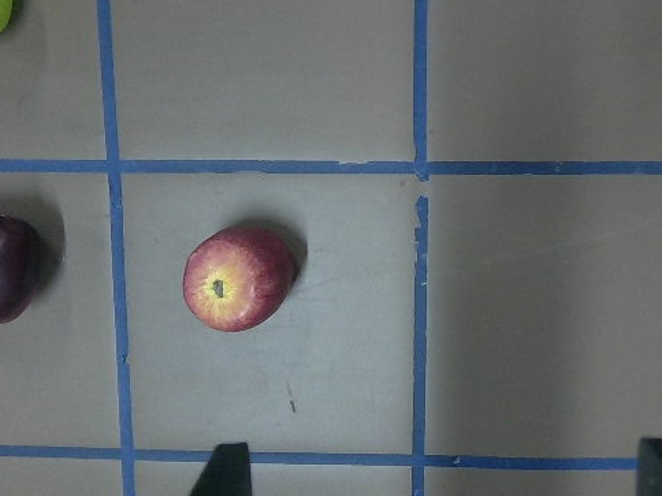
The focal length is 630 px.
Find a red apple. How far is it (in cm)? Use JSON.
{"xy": [237, 279], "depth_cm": 43.4}
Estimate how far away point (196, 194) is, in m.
0.493
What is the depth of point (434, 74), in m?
0.475
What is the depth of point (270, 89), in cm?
48.1
